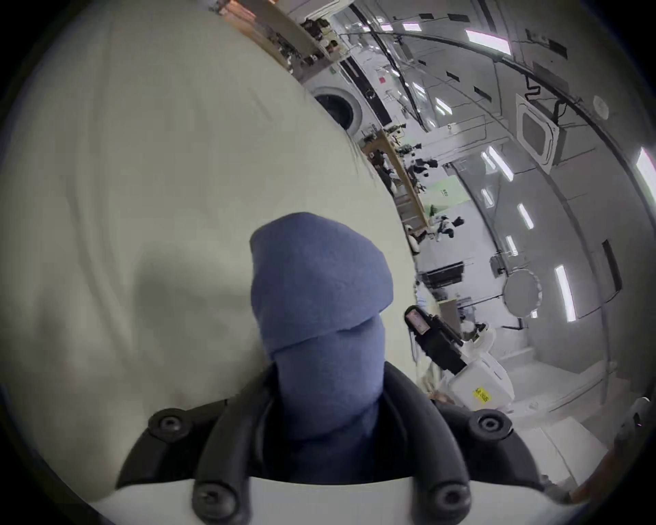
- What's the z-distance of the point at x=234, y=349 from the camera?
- 0.147 m
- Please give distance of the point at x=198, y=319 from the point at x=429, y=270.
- 5.448 m
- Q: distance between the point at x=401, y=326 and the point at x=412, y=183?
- 2.233 m
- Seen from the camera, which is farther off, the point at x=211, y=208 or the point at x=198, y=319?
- The point at x=211, y=208
